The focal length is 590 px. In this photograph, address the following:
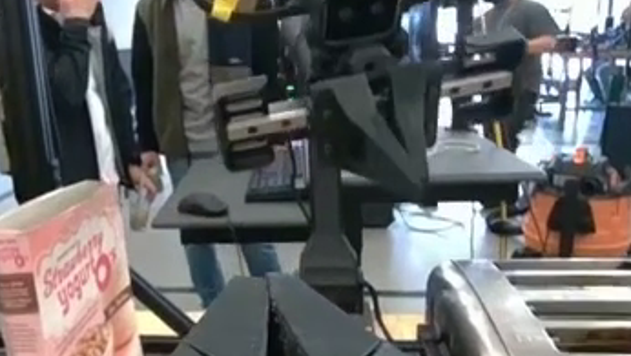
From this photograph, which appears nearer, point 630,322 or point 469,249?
point 630,322

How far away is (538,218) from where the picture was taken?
10.457ft

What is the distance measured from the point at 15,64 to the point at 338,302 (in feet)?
1.573

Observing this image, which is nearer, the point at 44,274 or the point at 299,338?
the point at 299,338

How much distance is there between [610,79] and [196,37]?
4.251 metres

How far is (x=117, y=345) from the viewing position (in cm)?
66.9

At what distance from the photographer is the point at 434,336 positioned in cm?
64.4

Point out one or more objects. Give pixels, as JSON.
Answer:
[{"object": "table", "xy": [438, 167]}]

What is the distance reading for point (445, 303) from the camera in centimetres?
61.3

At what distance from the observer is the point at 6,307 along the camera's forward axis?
50.9 cm

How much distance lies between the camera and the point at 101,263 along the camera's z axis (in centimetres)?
63.7

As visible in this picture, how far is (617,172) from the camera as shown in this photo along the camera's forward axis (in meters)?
3.191

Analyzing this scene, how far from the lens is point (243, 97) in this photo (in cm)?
35.1

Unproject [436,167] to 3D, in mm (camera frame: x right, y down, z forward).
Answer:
(240, -21, 1265)

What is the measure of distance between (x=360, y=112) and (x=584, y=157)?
125.76 inches

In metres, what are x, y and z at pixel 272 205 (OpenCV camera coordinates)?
(-0.098, 0.061, 1.301)

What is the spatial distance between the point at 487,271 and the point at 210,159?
3.832 ft

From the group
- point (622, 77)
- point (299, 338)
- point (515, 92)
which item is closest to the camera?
point (299, 338)
